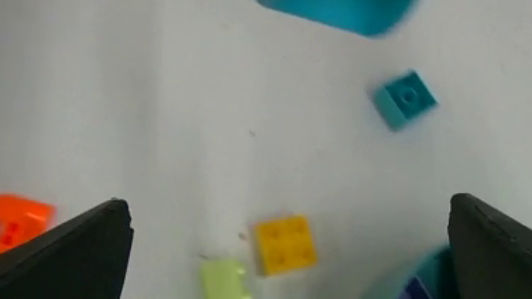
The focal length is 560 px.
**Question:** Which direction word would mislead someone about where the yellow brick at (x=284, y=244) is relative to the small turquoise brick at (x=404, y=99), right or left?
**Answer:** right

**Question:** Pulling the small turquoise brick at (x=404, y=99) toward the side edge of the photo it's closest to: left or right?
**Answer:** right

